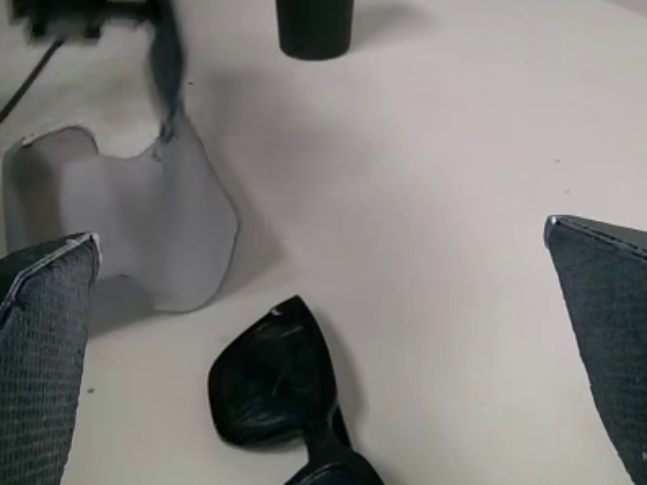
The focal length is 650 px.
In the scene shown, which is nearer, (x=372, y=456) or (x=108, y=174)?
(x=372, y=456)

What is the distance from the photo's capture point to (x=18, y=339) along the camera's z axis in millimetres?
68

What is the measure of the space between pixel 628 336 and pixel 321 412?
158 mm

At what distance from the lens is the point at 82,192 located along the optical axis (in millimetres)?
360

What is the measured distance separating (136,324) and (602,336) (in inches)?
9.13

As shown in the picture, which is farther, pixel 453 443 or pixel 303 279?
pixel 303 279

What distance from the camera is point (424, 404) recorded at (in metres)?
0.26

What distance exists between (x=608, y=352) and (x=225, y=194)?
293 millimetres

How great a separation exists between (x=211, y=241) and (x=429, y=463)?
0.15 m

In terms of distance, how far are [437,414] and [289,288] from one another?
90mm

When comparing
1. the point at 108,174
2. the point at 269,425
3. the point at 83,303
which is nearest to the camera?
the point at 83,303

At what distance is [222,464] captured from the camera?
0.24 m

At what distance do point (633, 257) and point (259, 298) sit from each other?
0.23m

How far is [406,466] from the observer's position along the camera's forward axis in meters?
0.24

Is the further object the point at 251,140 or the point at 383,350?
the point at 251,140

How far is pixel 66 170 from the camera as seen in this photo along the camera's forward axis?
0.38 meters

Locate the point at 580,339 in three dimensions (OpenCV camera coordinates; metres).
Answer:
(0.037, 0.014, 0.097)

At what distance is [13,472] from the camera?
0.214 feet

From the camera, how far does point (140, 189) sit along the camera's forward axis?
0.36 metres

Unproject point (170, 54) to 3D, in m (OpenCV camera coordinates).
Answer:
(-0.075, -0.093, 0.306)

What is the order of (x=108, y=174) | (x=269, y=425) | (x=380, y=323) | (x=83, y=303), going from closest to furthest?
1. (x=83, y=303)
2. (x=269, y=425)
3. (x=380, y=323)
4. (x=108, y=174)

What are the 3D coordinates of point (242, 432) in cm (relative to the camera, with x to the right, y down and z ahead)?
(-3.0, 6.9, 23.4)

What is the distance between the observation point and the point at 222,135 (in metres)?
0.42
